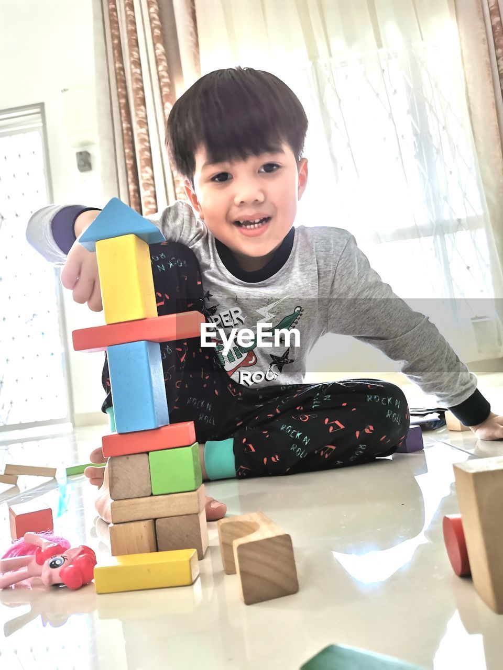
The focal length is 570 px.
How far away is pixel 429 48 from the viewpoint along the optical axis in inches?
107

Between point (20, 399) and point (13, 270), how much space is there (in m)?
0.72

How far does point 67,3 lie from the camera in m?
2.92

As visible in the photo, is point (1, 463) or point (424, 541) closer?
point (424, 541)

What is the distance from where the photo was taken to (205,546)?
545 mm

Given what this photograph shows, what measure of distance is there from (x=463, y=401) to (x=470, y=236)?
191cm

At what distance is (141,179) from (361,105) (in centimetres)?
111

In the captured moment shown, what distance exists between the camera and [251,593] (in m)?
0.40

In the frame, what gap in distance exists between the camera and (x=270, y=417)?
3.09 ft

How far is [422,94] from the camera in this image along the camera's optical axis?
2.71 m

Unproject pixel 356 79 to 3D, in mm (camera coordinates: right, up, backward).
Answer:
(505, 1231, -2736)

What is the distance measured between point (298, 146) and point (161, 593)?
2.91 feet

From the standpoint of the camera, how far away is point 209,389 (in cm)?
100

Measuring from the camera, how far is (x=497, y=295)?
2672 millimetres

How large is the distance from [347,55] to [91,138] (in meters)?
1.33

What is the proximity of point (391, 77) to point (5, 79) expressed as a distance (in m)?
2.02

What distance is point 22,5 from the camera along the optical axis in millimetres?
2945

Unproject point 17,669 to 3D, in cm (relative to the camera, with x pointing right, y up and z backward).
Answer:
(-14, -20, -34)

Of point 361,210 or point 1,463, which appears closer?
point 1,463

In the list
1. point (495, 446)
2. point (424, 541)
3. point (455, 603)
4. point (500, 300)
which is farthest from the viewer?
point (500, 300)

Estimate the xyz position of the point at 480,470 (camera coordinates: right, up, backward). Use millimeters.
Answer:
(138, -81, -342)

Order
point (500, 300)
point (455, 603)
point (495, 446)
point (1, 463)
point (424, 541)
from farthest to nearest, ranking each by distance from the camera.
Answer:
point (500, 300) > point (1, 463) > point (495, 446) > point (424, 541) > point (455, 603)

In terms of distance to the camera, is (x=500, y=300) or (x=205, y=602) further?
(x=500, y=300)
